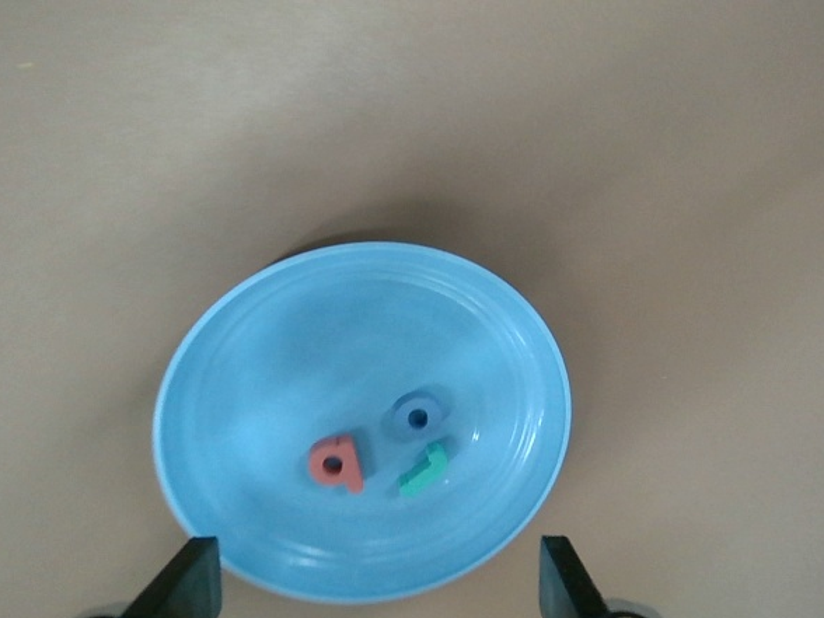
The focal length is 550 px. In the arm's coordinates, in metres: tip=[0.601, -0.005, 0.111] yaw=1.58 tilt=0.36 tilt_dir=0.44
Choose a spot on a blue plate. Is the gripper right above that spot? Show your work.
Blue plate: pixel (394, 346)
Where the gripper would land: (358, 380)
Gap right in the picture ≈ 0.018 m
Gap up in the picture ≈ 0.017 m
Picture right, in the arm's axes = (cos(yaw), sin(yaw)) = (cos(1.58), sin(1.58)) = (-0.009, 1.000)
Picture up, in the arm's axes = (-sin(yaw), cos(yaw)) = (-1.000, -0.009)
Move = gap right · picture right + gap up · picture up = 0.018 · (-0.009, 1.000) + 0.017 · (-1.000, -0.009) = (-0.017, 0.018) m
Goal = tip + move = (0.601, -0.005) + (-0.017, 0.018) = (0.584, 0.013) m
Length of the move = √((-0.017)² + 0.018²) = 0.025 m
Lined up (within 0.02 m)? 0.025 ≥ 0.02, so no
